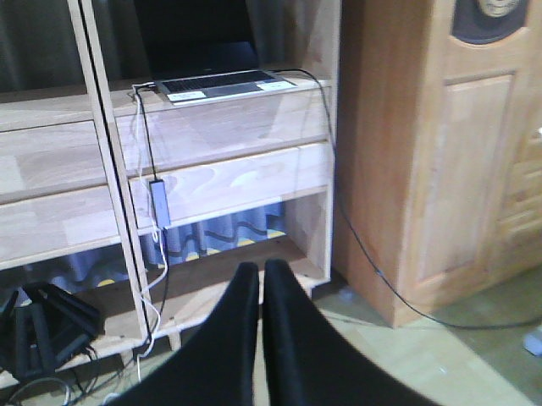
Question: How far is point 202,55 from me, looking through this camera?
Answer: Approximately 113.3 cm.

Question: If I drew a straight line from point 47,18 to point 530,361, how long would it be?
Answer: ~163.9 cm

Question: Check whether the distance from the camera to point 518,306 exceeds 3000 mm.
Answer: no

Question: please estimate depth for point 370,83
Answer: Point 370,83 sits about 116.6 cm away.

